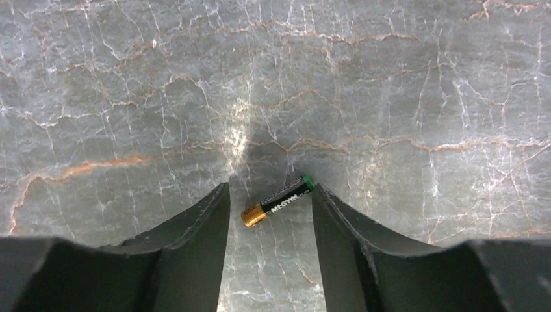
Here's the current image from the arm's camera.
Tell me how far into the scene point column 454, row 157 sits, measured from the camera. Use millimetres. Digits only.
Answer:
144
Tell me how far into the scene point column 177, row 130 sits, measured from the camera. Use millimetres. Digits only.
Answer:
155
Tell me how far into the scene point column 206, row 141 sits, measured from the camera. Use millimetres. Digits only.
Answer:
154
Tell me how far into the scene point column 123, row 147 sits, measured from the camera. Use millimetres. Digits only.
Answer:
159
